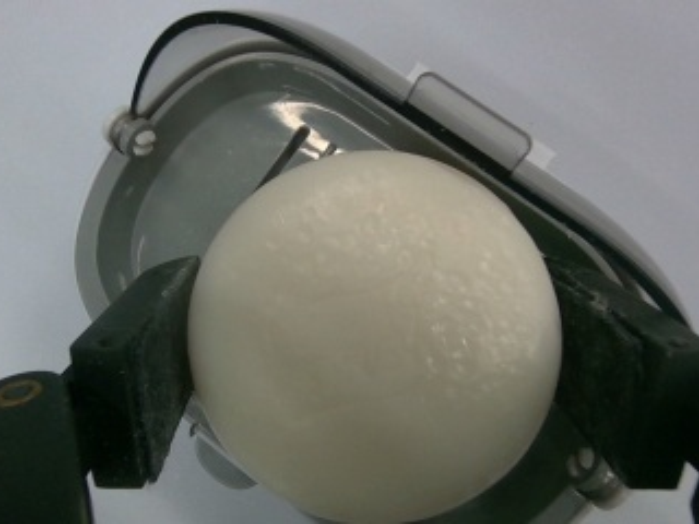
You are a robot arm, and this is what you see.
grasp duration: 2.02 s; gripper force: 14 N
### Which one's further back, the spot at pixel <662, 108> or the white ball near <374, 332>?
the spot at pixel <662, 108>

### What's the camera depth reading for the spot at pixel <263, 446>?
78 millimeters

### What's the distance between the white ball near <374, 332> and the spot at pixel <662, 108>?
123 millimeters

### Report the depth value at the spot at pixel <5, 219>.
161 millimeters

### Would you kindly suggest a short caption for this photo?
Gripper holding a pale ball over an open container

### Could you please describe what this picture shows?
A pale, round object is held between two dark gripper fingers above an open grey container with a clear lid, on a plain light surface.

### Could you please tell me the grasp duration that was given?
2.02 s

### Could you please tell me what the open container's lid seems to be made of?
Clear plastic

